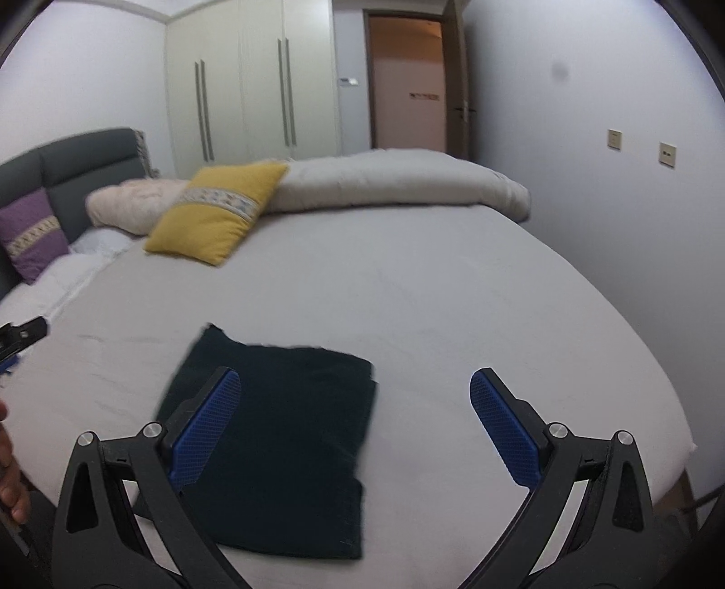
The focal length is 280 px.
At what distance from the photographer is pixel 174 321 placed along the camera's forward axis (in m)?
0.502

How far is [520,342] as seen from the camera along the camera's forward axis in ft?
1.394

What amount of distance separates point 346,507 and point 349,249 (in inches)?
25.15

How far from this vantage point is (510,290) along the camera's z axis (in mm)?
556

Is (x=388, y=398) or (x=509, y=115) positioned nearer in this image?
(x=388, y=398)

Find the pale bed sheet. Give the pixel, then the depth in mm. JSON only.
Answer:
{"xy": [431, 295], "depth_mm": 566}

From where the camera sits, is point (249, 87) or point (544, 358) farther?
point (249, 87)

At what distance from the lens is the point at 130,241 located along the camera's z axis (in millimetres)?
973

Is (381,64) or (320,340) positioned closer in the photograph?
(320,340)

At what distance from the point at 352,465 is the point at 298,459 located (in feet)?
0.190

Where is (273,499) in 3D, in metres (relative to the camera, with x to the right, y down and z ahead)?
(-0.083, 0.204, 0.224)

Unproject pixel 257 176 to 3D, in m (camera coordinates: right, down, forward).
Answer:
(-0.333, -0.409, 0.849)

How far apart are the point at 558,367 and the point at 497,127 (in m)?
2.227

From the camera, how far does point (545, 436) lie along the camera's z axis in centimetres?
6.4

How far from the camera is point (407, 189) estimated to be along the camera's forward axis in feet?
3.175

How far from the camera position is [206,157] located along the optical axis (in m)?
2.056

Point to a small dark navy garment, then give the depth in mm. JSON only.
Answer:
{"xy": [281, 435], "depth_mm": 284}

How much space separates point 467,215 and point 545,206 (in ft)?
3.394

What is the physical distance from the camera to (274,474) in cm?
24.7
